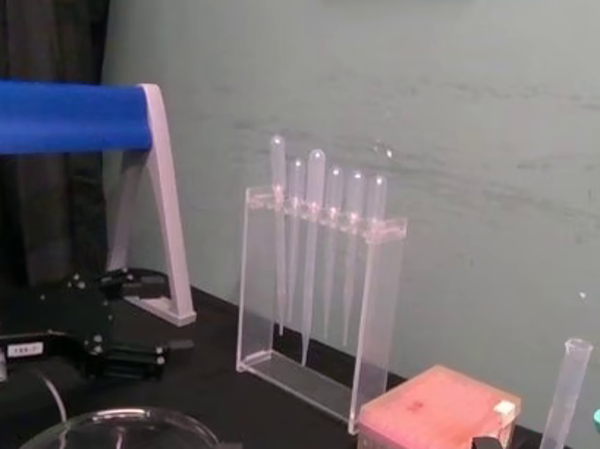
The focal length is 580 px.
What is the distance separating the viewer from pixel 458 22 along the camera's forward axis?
796 mm

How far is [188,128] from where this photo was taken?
1.238 m

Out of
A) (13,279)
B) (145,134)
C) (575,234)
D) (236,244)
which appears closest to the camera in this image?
(145,134)

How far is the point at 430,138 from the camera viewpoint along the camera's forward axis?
846mm

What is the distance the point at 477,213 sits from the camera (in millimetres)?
809

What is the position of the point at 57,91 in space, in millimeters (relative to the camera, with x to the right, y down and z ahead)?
(-242, -132, 594)

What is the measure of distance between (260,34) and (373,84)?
0.269 metres

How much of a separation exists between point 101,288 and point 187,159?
2.735ft

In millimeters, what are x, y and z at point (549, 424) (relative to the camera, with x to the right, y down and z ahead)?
(183, 147, 406)

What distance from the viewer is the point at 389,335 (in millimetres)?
505

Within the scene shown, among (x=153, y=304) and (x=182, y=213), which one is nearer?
(x=153, y=304)

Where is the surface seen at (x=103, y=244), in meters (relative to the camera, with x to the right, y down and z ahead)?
(-0.329, 0.034, 0.981)

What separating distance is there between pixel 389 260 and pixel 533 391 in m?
0.441

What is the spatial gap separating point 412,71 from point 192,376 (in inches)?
21.33

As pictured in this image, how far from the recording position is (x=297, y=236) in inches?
21.51

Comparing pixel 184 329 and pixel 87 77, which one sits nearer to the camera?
pixel 184 329

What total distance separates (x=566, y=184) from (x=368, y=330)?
0.393 meters

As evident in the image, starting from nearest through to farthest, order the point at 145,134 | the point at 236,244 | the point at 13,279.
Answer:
the point at 145,134 < the point at 13,279 < the point at 236,244

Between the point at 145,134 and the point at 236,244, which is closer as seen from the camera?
the point at 145,134

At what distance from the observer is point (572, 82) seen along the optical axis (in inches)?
27.59

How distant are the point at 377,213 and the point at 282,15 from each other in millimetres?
646

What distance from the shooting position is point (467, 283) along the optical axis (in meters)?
0.833

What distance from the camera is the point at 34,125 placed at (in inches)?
22.56
